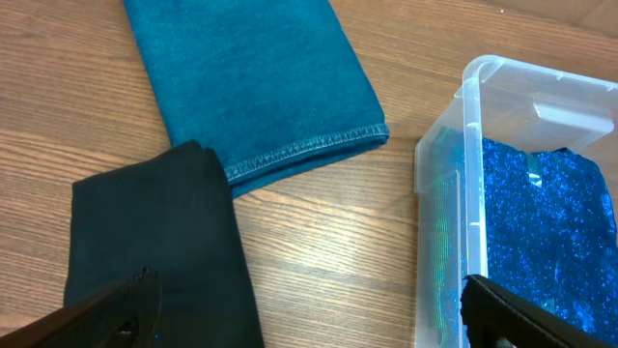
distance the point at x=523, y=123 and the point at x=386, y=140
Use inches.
~5.6 in
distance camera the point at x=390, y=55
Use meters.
I'd estimate 0.429 m.
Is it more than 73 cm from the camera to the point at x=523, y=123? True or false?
false
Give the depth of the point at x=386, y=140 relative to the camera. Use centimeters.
It's roughly 35.0 cm from the lens.
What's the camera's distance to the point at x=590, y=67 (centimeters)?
I'd say 47.8 cm.
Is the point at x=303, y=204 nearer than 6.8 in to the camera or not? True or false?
false
